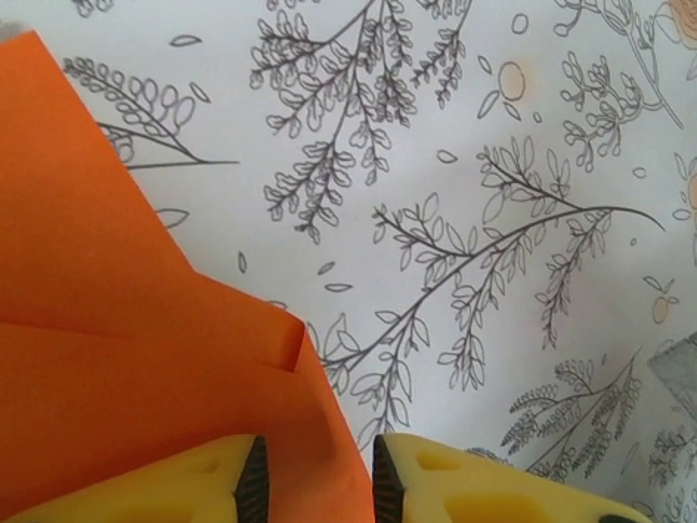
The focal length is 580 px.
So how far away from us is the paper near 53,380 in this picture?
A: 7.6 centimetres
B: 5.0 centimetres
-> A: 7.6 centimetres
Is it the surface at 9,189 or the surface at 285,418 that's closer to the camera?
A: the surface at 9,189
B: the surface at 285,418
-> A: the surface at 9,189
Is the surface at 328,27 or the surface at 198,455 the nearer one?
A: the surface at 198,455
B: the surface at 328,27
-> A: the surface at 198,455
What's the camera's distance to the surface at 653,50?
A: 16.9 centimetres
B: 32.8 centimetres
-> A: 16.9 centimetres
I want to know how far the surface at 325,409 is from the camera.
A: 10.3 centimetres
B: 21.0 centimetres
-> A: 10.3 centimetres
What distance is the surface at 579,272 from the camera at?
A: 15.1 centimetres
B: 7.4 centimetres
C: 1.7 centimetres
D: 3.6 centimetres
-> A: 15.1 centimetres
